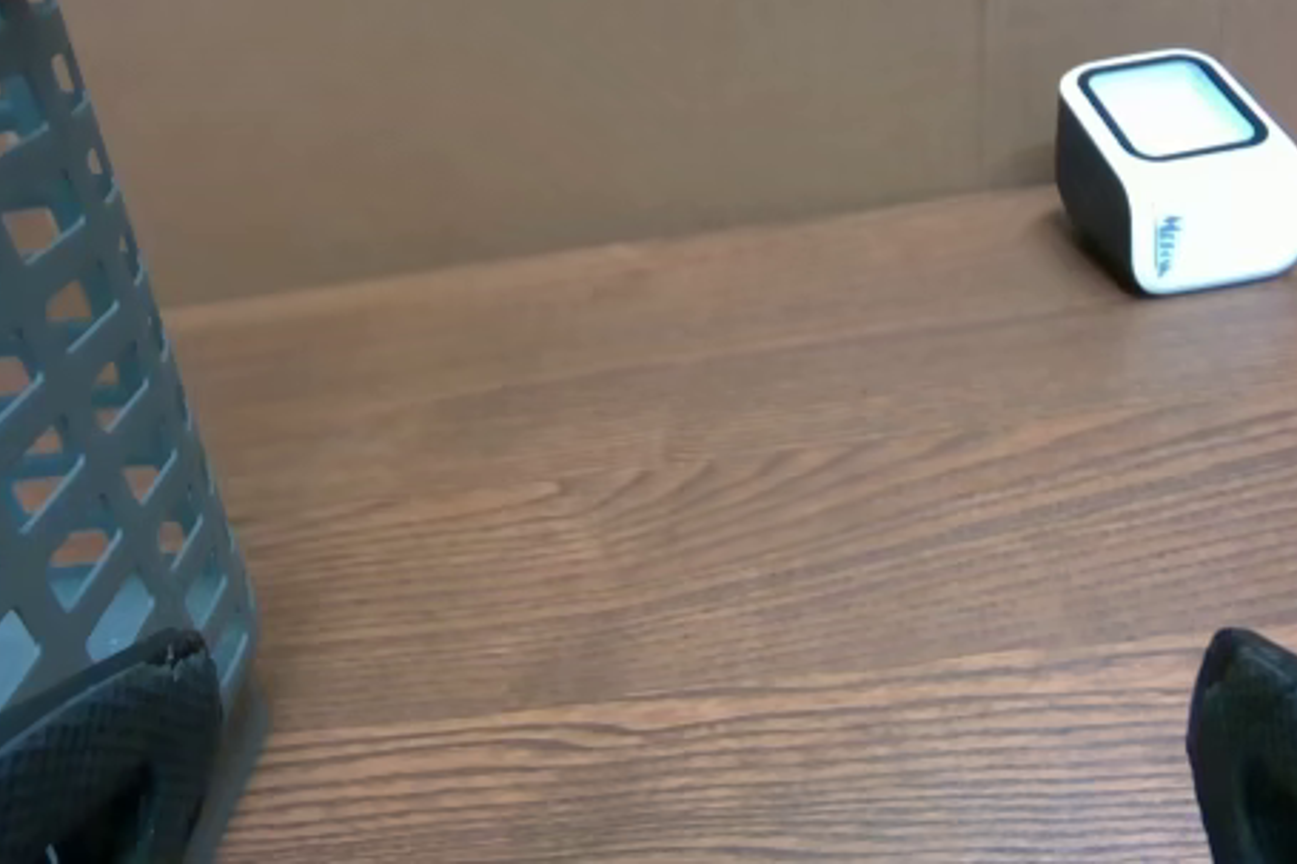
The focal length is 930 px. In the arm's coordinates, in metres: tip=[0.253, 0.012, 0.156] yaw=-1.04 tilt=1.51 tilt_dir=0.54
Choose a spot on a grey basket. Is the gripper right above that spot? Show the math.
Grey basket: at (4, 537)
Spot straight below the gripper: below the image
Offset right in the image ≈ -0.145 m
Offset up in the image ≈ 0.078 m
Image right, in the arm's axes = (cos(yaw), sin(yaw)) = (cos(-1.04), sin(-1.04)) = (0.506, -0.862)
Image up, in the arm's axes = (-sin(yaw), cos(yaw)) = (0.862, 0.506)
Move = offset right · image right + offset up · image up = -0.145 · (0.506, -0.862) + 0.078 · (0.862, 0.506) = (-0.006, 0.164) m
New position = tip + move = (0.253, 0.012) + (-0.006, 0.164) = (0.247, 0.176) m
Distance to move = √((-0.006)² + 0.164²) = 0.164 m
Lined up (within 0.02 m)? 0.164 ≥ 0.02, so no
